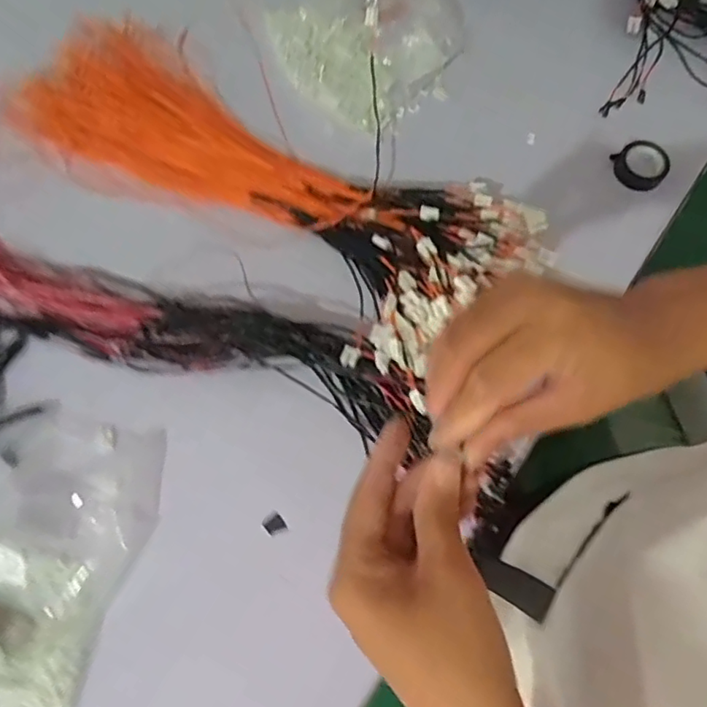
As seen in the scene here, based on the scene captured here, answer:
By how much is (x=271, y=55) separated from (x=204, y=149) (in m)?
0.160

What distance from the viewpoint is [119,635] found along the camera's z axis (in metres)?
0.497

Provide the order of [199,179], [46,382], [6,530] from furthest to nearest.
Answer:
[199,179]
[46,382]
[6,530]

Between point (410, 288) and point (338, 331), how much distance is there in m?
0.083

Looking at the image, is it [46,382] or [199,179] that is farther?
[199,179]

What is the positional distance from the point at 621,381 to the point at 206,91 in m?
0.611

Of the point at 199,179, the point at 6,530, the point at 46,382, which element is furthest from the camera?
the point at 199,179

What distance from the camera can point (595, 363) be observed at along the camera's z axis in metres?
0.249

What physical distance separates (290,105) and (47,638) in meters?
0.606

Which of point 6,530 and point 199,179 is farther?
point 199,179

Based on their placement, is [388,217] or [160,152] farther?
[160,152]

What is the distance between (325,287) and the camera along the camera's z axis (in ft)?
2.009

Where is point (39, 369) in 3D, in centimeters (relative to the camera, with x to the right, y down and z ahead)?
(-31.3, 1.6, 57.5)

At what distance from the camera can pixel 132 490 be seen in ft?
1.766

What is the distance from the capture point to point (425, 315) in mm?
542

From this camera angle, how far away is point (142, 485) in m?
0.541

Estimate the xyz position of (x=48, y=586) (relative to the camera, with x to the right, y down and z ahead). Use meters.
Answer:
(-0.262, 0.200, 0.494)

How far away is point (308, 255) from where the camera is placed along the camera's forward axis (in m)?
0.621

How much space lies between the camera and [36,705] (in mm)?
468

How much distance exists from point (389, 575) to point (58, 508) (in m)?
0.397

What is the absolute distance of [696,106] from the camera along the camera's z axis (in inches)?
27.77

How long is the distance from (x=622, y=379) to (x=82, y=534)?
464mm

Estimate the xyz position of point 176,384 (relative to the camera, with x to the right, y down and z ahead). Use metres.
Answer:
(-0.175, 0.030, 0.569)
